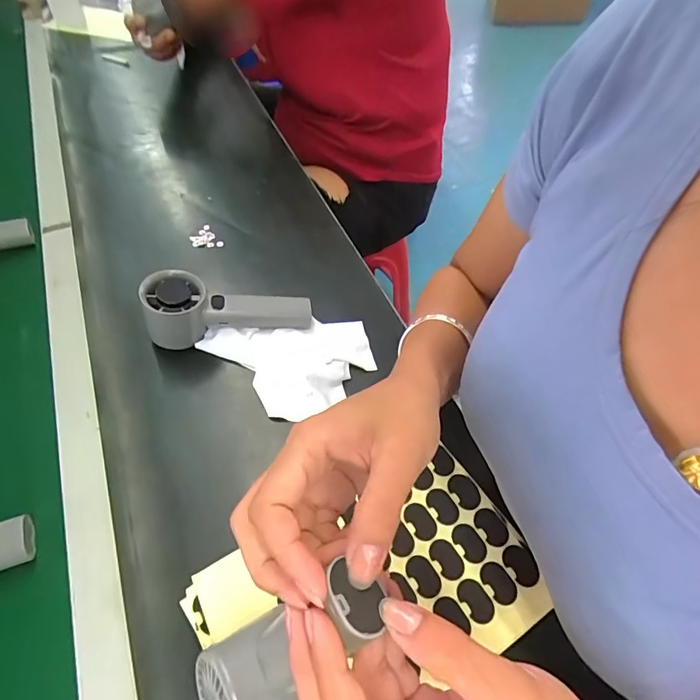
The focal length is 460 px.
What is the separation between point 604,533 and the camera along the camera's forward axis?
8.14 inches

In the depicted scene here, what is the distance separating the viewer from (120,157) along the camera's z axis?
2.071 feet

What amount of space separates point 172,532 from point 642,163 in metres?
0.370

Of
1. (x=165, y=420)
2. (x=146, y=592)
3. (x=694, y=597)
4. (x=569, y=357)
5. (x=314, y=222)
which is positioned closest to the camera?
(x=694, y=597)

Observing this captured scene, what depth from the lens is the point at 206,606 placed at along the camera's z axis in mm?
314

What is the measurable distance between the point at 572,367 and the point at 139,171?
59.3cm

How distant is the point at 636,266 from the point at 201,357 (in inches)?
14.48

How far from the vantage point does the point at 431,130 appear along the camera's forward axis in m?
0.834

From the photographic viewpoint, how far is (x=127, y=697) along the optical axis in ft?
0.943

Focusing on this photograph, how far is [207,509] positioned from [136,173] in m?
0.465

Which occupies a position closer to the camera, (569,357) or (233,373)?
(569,357)

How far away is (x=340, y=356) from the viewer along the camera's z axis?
454 millimetres

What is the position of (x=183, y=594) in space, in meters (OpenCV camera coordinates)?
(-0.116, 0.170, 0.317)

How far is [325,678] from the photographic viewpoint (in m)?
0.171

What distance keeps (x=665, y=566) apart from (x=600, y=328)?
0.103 meters

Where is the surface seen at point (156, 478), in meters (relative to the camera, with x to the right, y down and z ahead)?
(-0.157, 0.104, 0.369)

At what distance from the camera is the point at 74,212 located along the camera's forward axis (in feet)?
1.782

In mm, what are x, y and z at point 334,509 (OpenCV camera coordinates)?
(-8, 85, 242)

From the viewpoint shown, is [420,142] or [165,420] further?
[420,142]

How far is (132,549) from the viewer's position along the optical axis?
0.337m

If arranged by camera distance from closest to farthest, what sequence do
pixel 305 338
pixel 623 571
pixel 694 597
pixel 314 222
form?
pixel 694 597
pixel 623 571
pixel 305 338
pixel 314 222

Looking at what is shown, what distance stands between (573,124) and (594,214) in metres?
0.053

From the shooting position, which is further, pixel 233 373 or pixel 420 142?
pixel 420 142
